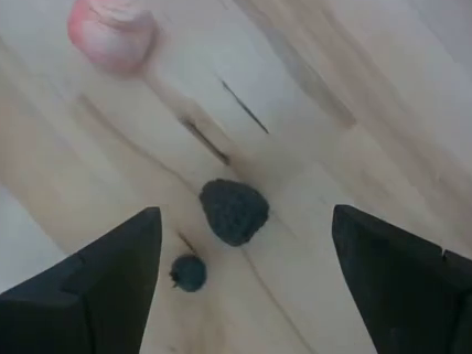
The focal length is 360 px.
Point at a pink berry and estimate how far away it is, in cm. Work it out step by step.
Location: (113, 29)
Edges: (92, 62), (129, 0)
Span in the image = sqrt((129 - 92)**2 + (62 - 0)**2) = 72 px
Real span ~ 2.7 cm
Depth = focal length * real span / span in the image = 360 * 2.7 / 72 = 13.5 cm
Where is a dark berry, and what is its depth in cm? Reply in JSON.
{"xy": [235, 213], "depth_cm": 13.4}
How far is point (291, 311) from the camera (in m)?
0.153
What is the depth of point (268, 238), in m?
0.151
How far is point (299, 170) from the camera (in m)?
0.148
